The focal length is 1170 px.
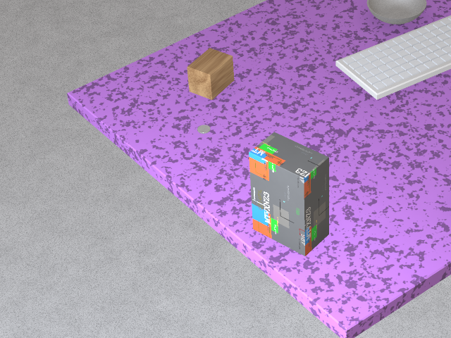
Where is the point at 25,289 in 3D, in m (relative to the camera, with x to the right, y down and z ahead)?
(-0.527, 0.318, 3.082)

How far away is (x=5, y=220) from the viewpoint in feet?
10.818

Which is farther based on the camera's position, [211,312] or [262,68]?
[211,312]

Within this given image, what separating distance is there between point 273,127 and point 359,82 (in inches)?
7.68

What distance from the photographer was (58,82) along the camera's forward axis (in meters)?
3.794

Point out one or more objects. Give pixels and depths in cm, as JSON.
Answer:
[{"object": "block", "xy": [211, 73], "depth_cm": 209.9}]

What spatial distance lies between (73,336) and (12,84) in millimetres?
1148

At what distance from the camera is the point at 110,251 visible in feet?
10.415

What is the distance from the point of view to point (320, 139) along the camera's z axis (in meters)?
2.027

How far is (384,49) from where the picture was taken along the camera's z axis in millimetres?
2197

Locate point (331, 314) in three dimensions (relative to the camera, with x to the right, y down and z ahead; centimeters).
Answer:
(15.5, 21.3, 171.4)

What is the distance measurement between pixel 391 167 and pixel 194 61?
42.3cm

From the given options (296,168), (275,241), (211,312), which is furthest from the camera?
(211,312)

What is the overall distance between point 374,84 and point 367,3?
0.252m

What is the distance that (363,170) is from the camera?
1958mm

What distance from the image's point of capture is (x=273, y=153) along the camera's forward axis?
5.754ft

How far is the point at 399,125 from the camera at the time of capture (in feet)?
6.709

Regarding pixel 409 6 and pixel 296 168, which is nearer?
pixel 296 168
